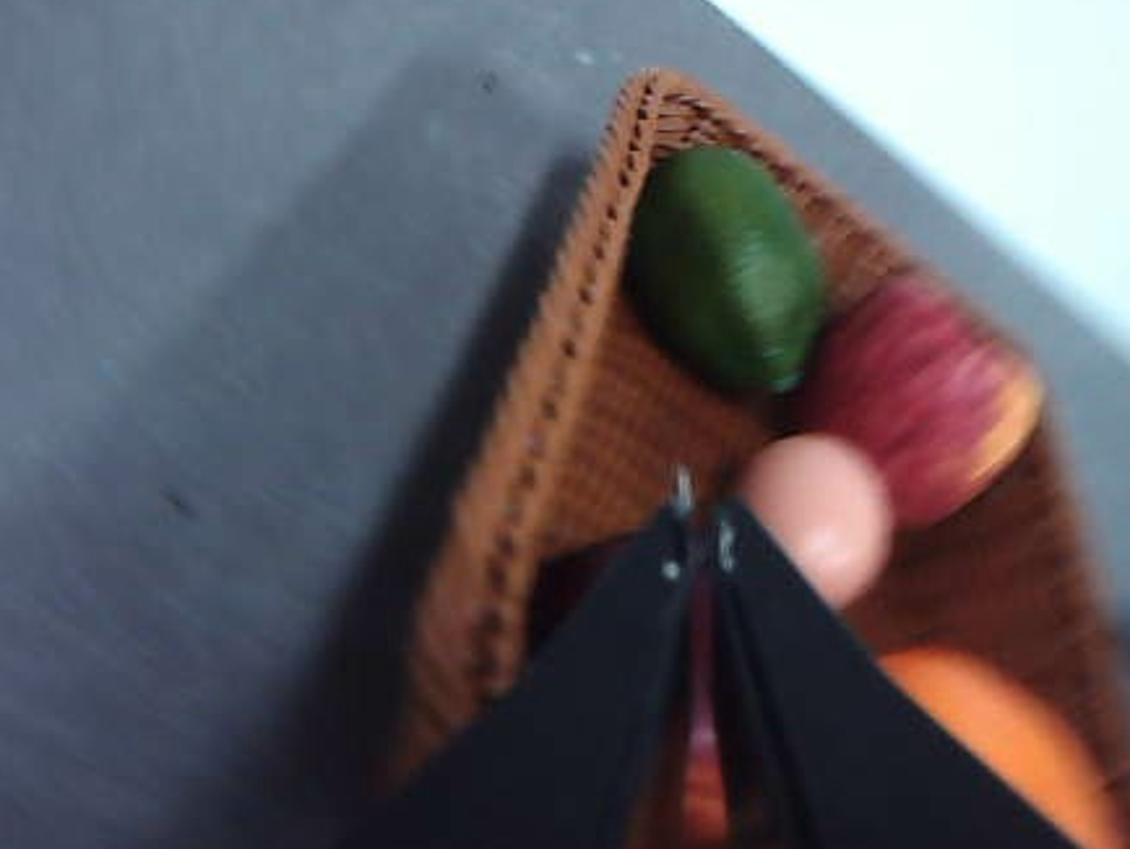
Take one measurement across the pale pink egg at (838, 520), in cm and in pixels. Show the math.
Actual size ≈ 4.4 cm
Edges: (774, 444), (881, 572)
Apparent size = √((881 - 774)² + (572 - 444)²) = 167 px
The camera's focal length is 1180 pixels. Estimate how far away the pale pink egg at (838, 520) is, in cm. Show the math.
Depth = focal length × actual size / apparent size = 1180 × 4.4 / 167 = 31.1 cm
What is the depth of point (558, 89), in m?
0.50
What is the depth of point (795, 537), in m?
0.30
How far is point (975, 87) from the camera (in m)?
0.75
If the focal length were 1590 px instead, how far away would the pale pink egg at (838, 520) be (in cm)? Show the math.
Depth = focal length × actual size / apparent size = 1590 × 4.4 / 167 = 41.9 cm
